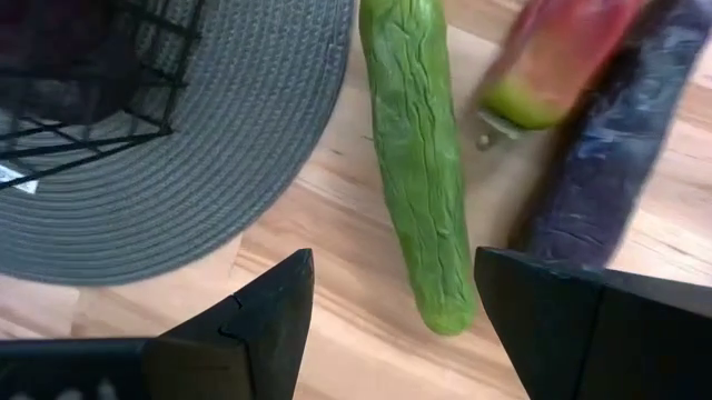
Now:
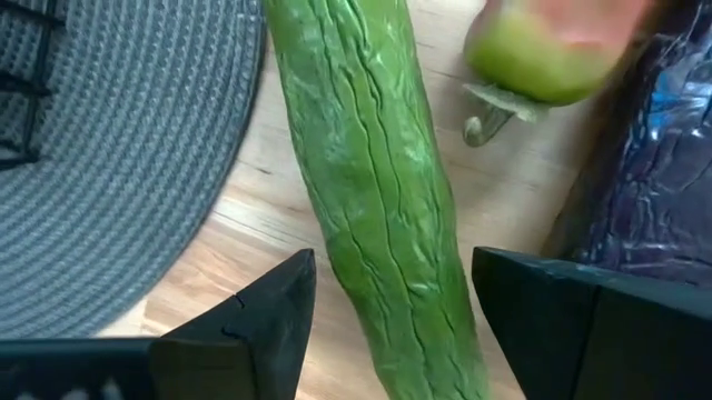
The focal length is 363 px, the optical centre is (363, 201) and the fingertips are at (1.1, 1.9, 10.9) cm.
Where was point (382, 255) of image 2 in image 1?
[424, 212]
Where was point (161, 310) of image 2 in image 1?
[254, 243]
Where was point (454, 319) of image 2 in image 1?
[462, 252]
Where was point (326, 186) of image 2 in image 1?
[394, 169]
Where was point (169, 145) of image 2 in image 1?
[270, 128]
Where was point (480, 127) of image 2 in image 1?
[487, 141]
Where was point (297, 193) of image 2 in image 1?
[360, 170]
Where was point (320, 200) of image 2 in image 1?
[389, 177]
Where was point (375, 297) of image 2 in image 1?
[417, 237]
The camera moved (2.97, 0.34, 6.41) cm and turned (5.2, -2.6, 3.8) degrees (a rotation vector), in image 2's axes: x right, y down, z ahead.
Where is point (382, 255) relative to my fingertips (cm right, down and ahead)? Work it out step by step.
Same point in image 1: (424, 212)
Lens distortion: small
With the camera's turn undone = (424, 212) rotated by (-5.2, 2.6, -3.8) degrees = (443, 241)
Parallax in x = 443 − 382 = 61 px
Pixels from centre = 443 − 363 = 80 px
Depth = (focal length × move right − pixels from centre × move ahead) / parallax = (363 × 2.97 − 80 × 6.41) / 61 = (1078.11 − 512.8) / 61 = 565.31 / 61 = 9.3 cm
Right of the camera = (x − centre x) × depth / focal length = (382 − 363) × 9.3 / 363 = 0.5 cm
Down from the camera = (y − centre y) × depth / focal length = (255 − 201) × 9.3 / 363 = 1.4 cm
From the fingertips = (right, down, depth) − fingertips = (0.5, 1.4, 9.3) − (1.1, 1.9, 10.9) = (-0.6, -0.5, -1.6) cm
Would the fingertips close on that exact spot? yes
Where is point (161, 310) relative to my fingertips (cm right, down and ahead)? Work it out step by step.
Same point in image 1: (254, 243)
Lens distortion: small
With the camera's turn undone = (254, 243) rotated by (-5.2, 2.6, -3.8) degrees = (274, 283)
Parallax in x = 274 − 161 = 113 px
Pixels from centre = 274 − 363 = -89 px
Depth = (focal length × move right − pixels from centre × move ahead) / parallax = (363 × 2.97 − (-89) × 6.41) / 113 = (1078.11 − (-570.49)) / 113 = 1648.6 / 113 = 14.6 cm
Right of the camera = (x − centre x) × depth / focal length = (161 − 363) × 14.6 / 363 = -8.1 cm
Down from the camera = (y − centre y) × depth / focal length = (310 − 201) × 14.6 / 363 = 4.4 cm
From the fingertips = (right, down, depth) − fingertips = (-8.1, 4.4, 14.6) − (1.1, 1.9, 10.9) = (-9.2, 2.5, 3.7) cm
Would the fingertips close on that exact spot? no
